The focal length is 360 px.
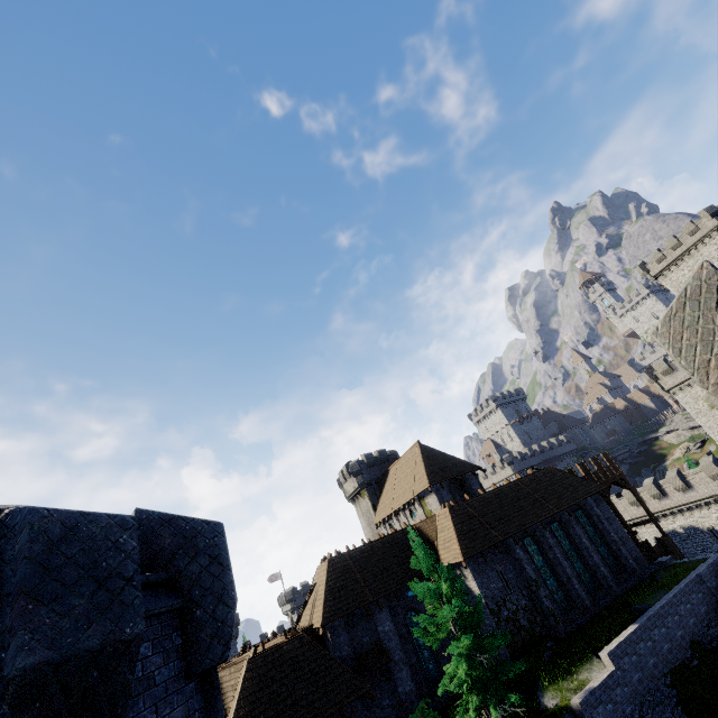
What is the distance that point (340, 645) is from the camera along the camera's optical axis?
2070 centimetres

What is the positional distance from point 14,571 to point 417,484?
37.5 metres

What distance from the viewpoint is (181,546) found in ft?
17.6

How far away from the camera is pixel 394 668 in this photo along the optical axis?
20875 mm

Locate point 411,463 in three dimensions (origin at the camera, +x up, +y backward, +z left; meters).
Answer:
(-12.06, -41.28, -6.00)

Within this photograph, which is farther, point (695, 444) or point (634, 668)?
point (695, 444)

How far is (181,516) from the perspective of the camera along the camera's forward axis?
562 cm

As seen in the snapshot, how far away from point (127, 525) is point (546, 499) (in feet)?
101

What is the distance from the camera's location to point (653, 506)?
44500 mm

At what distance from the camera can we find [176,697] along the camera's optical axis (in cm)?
431

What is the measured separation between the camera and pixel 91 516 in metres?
3.63

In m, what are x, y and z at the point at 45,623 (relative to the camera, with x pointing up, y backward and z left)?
(-2.08, -2.82, 2.47)

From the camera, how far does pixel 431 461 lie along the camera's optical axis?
1513 inches

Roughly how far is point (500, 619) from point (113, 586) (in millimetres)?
25057

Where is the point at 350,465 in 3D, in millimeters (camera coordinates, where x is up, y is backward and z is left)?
(-14729, -49875, 1169)

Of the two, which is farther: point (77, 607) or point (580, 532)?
point (580, 532)

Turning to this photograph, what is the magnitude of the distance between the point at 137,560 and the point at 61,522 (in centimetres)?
102

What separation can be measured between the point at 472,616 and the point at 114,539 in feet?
61.4

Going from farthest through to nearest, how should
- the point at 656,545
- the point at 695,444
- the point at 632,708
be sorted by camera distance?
1. the point at 695,444
2. the point at 656,545
3. the point at 632,708

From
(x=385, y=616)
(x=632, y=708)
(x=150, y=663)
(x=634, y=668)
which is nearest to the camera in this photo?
(x=150, y=663)

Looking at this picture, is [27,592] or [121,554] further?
[121,554]

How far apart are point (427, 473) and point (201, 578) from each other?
3371cm

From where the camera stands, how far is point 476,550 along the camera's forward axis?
23.2 metres
